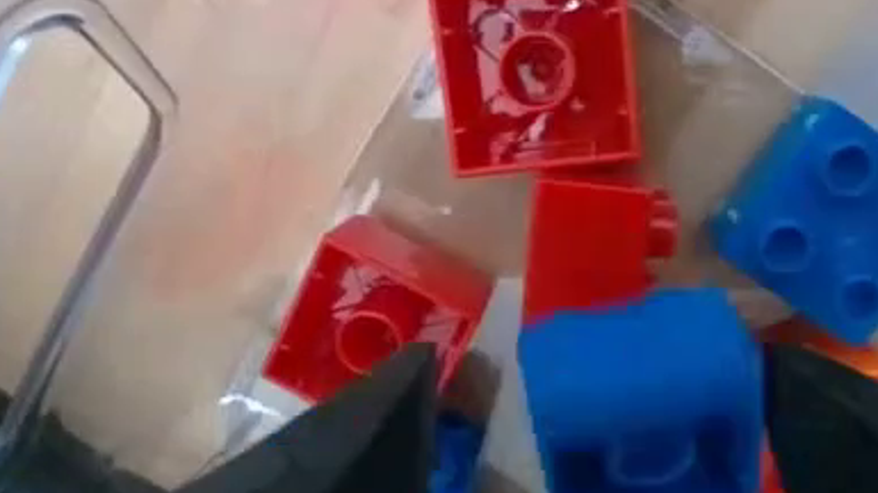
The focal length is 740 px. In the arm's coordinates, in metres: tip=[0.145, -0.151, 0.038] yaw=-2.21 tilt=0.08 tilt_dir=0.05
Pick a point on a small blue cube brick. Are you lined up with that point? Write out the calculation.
Small blue cube brick: at (639, 409)
Going straight down, the gripper lands at: (591, 378)
Gap right in the picture ≈ 0.006 m
Gap up in the picture ≈ 0.001 m
Picture right, in the arm's axes = (cos(yaw), sin(yaw)) = (cos(-2.21), sin(-2.21)) = (-0.597, -0.803)
Picture up, in the arm's axes = (-sin(yaw), cos(yaw)) = (0.803, -0.597)
Move = gap right × picture right + gap up × picture up = 0.006 × (-0.597, -0.803) + 0.001 × (0.803, -0.597) = (-0.003, -0.005) m
Target = tip + move = (0.145, -0.151) + (-0.003, -0.005) = (0.142, -0.156) m
Distance to move = √((-0.003)² + (-0.005)²) = 0.006 m
Lined up (within 0.02 m)? 0.006 < 0.02, so yes
